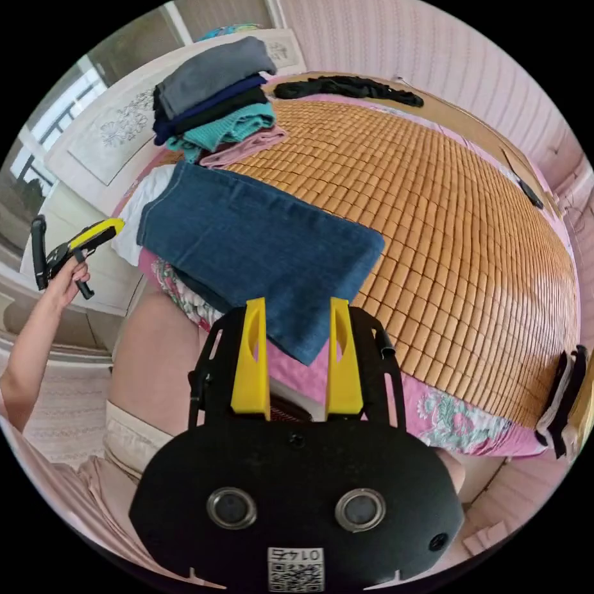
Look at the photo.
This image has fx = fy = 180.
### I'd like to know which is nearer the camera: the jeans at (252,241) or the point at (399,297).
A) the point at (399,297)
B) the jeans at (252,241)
A) the point at (399,297)

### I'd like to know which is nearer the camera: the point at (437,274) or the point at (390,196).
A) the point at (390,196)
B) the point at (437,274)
B) the point at (437,274)

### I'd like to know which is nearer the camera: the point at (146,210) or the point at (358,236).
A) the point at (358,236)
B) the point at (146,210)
A) the point at (358,236)

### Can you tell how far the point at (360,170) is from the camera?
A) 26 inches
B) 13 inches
B) 13 inches

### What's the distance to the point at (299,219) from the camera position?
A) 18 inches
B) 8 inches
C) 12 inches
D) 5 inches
C) 12 inches

